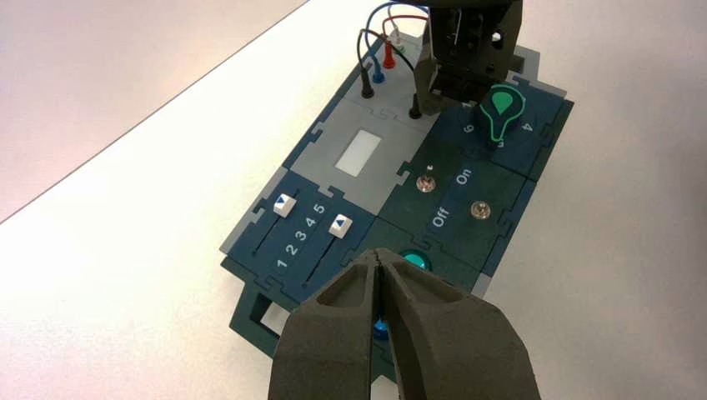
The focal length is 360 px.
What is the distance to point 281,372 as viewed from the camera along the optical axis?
0.07 metres

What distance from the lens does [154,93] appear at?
49.1 cm

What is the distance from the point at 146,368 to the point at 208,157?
0.24 metres

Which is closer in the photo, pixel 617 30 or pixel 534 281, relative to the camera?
pixel 534 281

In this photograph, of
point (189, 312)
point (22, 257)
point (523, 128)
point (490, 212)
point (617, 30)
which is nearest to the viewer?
point (490, 212)

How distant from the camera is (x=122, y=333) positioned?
1.239 feet

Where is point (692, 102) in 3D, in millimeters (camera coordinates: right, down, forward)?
(410, -120, 432)

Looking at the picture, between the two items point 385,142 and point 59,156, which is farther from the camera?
point 59,156

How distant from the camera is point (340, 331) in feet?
0.25

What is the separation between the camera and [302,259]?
0.32 m

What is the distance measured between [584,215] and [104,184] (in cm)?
57.3

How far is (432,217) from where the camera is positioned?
1.048ft

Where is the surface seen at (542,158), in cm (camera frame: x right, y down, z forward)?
(17.4, -4.0, 32.9)

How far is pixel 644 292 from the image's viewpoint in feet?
1.15

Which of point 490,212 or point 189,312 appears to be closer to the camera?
point 490,212

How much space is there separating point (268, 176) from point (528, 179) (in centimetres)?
28.4

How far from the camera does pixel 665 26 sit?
0.48m

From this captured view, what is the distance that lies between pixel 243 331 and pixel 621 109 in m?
0.49

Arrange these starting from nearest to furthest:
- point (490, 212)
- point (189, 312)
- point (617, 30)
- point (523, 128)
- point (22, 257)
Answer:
1. point (490, 212)
2. point (523, 128)
3. point (189, 312)
4. point (22, 257)
5. point (617, 30)

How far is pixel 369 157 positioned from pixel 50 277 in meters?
0.39

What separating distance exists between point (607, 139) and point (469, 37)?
0.971 feet

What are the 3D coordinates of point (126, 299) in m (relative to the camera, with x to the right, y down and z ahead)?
(-0.248, 0.107, 0.392)

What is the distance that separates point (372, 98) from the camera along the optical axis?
37.7 cm
